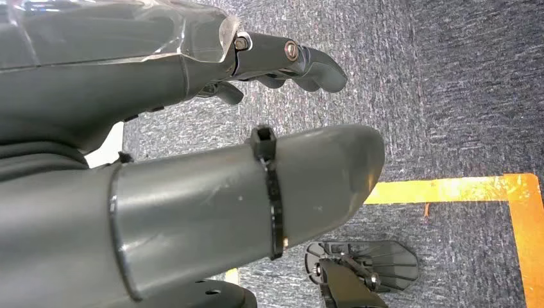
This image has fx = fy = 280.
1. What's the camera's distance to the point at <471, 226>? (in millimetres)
around 507 millimetres
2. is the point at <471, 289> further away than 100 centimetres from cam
no
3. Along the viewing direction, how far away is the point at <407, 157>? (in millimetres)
around 577 millimetres
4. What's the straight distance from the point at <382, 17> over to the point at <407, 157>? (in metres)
around 0.33 metres
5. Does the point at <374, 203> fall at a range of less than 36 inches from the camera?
yes
